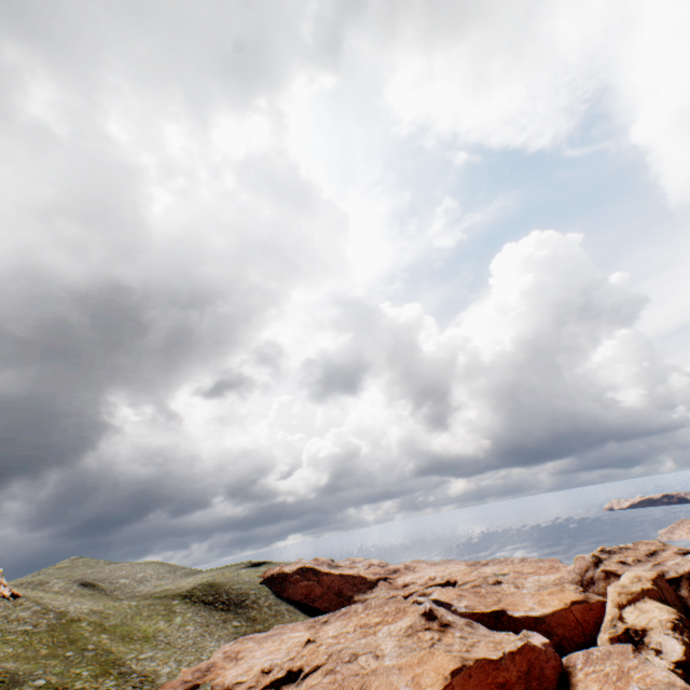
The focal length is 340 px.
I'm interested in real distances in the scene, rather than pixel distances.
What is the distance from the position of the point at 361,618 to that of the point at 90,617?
4587cm

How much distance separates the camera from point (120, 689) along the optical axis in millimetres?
42469

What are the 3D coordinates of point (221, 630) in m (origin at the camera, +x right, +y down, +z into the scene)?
(-20.78, 47.99, 58.06)

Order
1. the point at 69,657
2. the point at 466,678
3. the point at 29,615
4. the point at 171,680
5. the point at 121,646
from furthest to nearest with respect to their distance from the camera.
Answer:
the point at 29,615, the point at 121,646, the point at 69,657, the point at 171,680, the point at 466,678

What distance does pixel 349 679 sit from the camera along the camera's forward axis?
38.7m

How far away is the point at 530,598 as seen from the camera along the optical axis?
194 ft

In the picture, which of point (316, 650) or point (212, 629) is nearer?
point (316, 650)

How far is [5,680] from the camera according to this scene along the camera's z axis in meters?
41.3

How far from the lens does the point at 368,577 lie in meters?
79.1

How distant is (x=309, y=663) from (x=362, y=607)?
21.9 m

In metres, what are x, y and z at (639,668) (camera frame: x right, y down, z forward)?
(30.69, 33.72, 35.91)

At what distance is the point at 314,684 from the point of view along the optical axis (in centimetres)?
3725

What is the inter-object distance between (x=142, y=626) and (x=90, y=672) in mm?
13205

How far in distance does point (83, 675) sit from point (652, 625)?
75.0 meters

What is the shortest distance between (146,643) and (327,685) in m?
33.1

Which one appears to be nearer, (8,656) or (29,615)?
(8,656)

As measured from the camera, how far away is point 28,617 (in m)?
55.1

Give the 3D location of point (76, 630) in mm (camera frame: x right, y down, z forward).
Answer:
(-41957, 44479, 53812)

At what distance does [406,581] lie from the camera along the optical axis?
78.7m

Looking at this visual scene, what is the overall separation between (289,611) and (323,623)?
37.3 feet

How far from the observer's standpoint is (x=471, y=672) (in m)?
35.1

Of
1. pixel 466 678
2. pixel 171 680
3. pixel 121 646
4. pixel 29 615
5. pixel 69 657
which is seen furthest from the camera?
pixel 29 615

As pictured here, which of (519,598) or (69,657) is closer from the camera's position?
(69,657)
